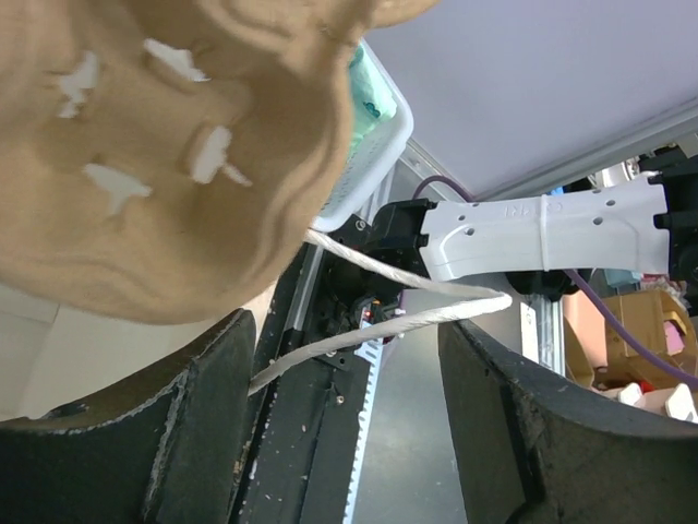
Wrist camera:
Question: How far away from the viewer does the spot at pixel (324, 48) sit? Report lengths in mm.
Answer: 137 mm

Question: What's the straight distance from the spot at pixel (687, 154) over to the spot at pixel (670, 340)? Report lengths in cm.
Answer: 237.0 cm

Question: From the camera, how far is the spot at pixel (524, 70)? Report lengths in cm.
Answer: 62.6 cm

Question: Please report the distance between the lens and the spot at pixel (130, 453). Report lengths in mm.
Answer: 65 mm

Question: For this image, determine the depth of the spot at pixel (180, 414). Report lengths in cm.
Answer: 8.5 cm

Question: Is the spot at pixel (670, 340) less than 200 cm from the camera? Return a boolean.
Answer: false

